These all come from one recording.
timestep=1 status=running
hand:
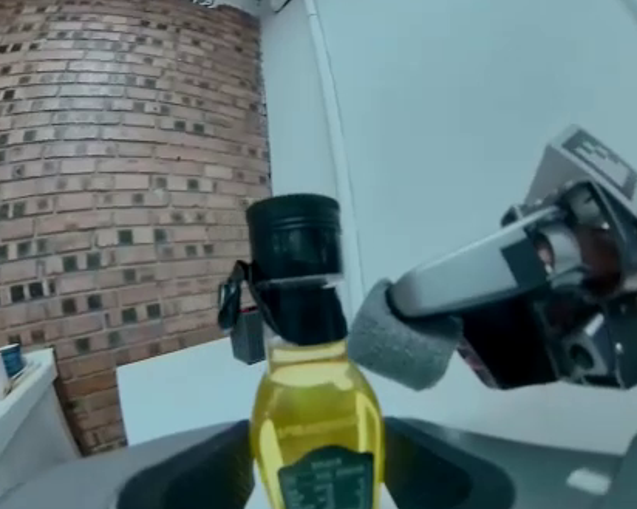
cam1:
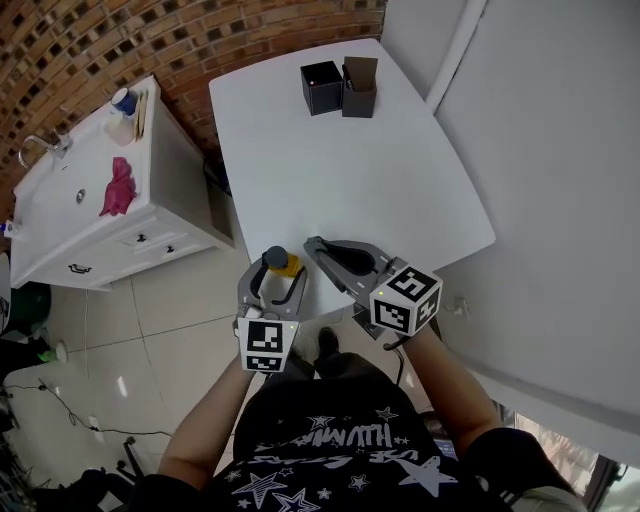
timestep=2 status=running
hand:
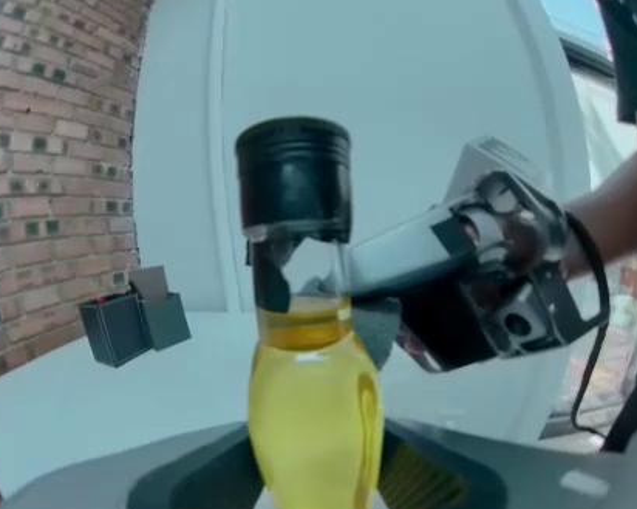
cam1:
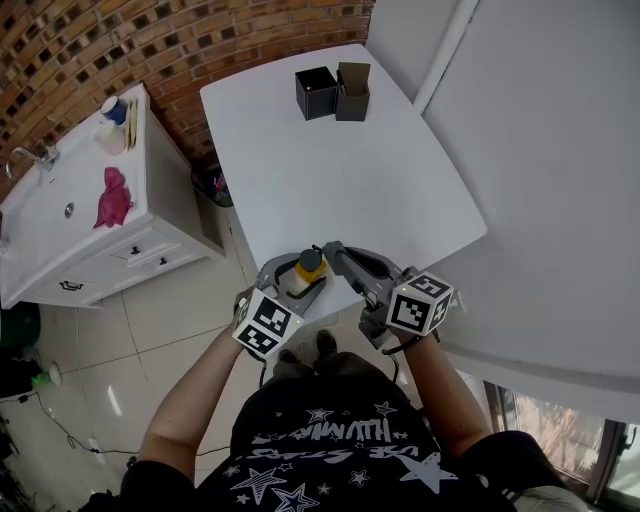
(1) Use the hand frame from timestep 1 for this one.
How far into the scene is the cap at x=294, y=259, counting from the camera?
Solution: 73 millimeters
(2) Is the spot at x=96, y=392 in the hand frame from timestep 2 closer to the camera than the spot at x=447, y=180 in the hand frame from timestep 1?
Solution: Yes
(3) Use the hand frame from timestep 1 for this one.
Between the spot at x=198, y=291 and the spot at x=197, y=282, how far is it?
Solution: 32 millimeters
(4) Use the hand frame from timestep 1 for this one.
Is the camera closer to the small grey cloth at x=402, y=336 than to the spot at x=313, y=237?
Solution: No
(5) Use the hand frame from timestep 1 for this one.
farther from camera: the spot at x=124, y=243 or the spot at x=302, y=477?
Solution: The spot at x=124, y=243
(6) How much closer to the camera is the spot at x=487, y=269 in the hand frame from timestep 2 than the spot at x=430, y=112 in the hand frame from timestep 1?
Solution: 425 millimeters
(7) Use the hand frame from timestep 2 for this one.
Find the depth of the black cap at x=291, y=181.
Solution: 56 millimeters
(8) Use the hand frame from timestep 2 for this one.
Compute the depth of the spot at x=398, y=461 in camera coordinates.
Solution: 59 millimeters
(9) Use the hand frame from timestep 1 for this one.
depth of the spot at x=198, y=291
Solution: 725 millimeters
